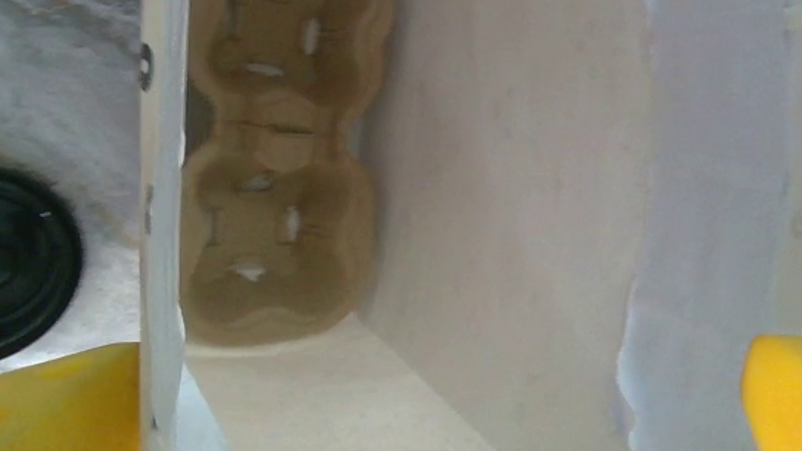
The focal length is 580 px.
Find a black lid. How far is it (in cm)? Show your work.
Pixel: (22, 248)
Opposite edges: (22, 174), (22, 348)
Span in the image = 348 − 174 = 174 px
True span ≈ 8.0 cm
Distance from the camera = focal length × true span ÷ span in the image = 580 × 8.0 ÷ 174 = 26.7 cm
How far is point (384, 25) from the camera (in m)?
0.318
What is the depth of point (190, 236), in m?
0.304
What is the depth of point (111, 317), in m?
0.304
